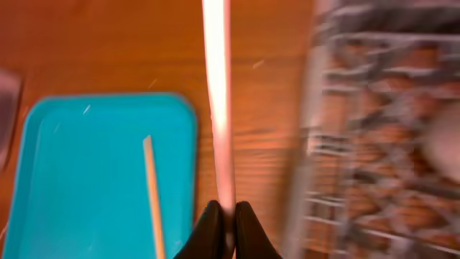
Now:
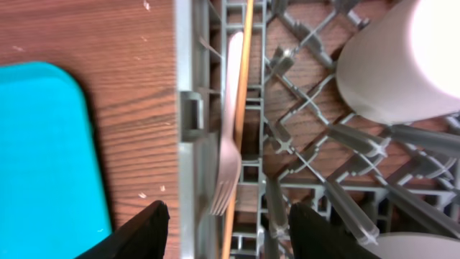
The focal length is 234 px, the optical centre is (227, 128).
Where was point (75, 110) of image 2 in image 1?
[184, 135]
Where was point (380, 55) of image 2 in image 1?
out of view
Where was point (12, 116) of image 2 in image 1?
[134, 132]
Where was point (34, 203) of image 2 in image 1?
[131, 207]
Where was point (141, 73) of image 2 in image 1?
[243, 113]
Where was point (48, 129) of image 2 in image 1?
[159, 147]
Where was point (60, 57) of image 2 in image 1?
[182, 93]
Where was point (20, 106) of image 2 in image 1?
[143, 126]
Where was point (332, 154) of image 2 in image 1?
[414, 208]
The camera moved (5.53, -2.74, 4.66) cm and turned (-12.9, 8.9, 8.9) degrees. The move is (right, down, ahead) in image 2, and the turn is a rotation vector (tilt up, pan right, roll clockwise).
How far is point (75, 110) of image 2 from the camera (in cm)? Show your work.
Same point in image 1: (184, 135)
Lens distortion: small
Corrected for the turn = (184, 135) rotated by (12.9, -8.9, -8.9) degrees = (141, 91)
Disparity in x = 141 − 75 = 66 px
Pixels from centre = 141 − 227 = -86 px
Depth = (focal length × move right − pixels from centre × move ahead) ÷ disparity = (234 × 5.53 − (-86) × 4.66) ÷ 66 = (1294.02 − (-400.76)) ÷ 66 = 1694.78 ÷ 66 = 25.7 cm
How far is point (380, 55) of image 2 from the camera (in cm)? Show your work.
Same point in image 1: out of view, so can't triangulate
Depth ≈ 11.8 cm
